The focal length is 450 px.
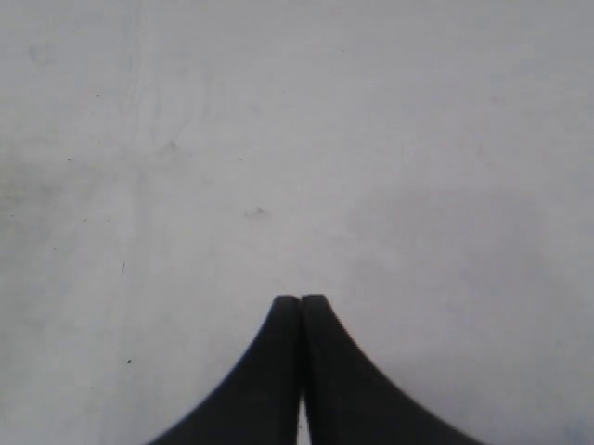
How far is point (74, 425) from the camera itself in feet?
0.590

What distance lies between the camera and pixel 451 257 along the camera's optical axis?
0.220 meters

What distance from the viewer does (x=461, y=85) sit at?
29.7 cm

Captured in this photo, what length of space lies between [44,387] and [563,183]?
267 mm

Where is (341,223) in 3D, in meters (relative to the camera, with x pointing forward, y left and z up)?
(0.234, -0.023, -0.011)

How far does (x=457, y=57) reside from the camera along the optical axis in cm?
31.5

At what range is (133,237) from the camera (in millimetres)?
233

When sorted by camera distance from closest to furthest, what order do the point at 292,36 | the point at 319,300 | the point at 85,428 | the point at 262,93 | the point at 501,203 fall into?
the point at 319,300
the point at 85,428
the point at 501,203
the point at 262,93
the point at 292,36

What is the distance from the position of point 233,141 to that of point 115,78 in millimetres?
106

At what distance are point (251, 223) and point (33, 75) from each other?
20.4cm

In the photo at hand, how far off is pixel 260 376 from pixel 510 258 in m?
0.176

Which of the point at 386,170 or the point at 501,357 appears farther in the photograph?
the point at 386,170

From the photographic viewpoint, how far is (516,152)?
25.9 centimetres

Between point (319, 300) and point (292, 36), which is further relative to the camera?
point (292, 36)

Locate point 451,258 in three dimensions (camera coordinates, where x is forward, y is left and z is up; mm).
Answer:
(219, -74, -27)

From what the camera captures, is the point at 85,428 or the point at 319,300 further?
the point at 85,428

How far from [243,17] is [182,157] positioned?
14.9cm

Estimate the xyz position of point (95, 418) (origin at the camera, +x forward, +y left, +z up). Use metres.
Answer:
(0.181, 0.080, -0.085)

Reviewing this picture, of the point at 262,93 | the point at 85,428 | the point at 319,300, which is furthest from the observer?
the point at 262,93

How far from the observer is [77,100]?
0.985 feet

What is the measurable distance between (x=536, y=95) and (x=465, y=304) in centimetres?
15.9

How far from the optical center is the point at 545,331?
0.196 metres

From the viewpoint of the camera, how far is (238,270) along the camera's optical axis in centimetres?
21.9
